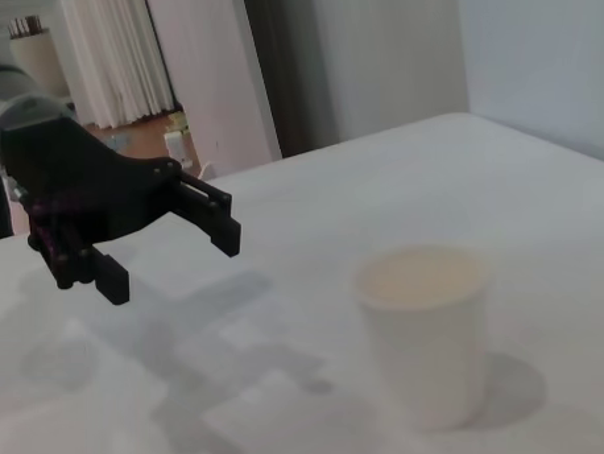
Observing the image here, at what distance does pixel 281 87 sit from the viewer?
1.949 meters

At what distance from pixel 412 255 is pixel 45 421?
253mm

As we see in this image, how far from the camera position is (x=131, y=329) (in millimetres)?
599

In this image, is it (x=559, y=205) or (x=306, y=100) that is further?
(x=306, y=100)

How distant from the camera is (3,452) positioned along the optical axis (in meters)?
0.488

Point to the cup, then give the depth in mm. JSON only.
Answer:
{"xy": [423, 333], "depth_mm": 391}

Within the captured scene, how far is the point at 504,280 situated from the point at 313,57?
120.1 centimetres

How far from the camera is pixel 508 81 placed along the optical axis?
2.691 ft

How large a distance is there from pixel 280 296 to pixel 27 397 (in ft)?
0.608

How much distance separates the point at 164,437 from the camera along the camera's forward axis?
47.1 cm

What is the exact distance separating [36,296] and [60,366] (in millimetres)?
129

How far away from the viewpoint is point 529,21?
2.476ft

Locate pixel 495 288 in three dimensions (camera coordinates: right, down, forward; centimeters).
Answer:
(13.6, 4.3, 55.8)

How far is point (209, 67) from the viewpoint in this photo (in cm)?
203.4

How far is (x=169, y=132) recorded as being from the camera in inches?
117.71

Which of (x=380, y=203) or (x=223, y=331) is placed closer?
(x=223, y=331)

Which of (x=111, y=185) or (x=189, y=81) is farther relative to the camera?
(x=189, y=81)

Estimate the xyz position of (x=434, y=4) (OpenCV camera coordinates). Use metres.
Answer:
(0.194, -0.325, 1.157)
